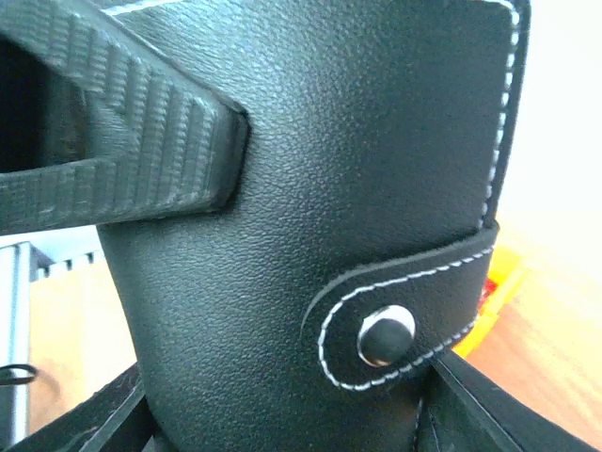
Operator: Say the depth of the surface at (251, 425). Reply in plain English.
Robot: It's roughly 0.06 m from the lens.
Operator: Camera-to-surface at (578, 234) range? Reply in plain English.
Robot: Maybe 0.54 m.
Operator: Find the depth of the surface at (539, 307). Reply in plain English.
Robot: Estimated at 0.47 m.
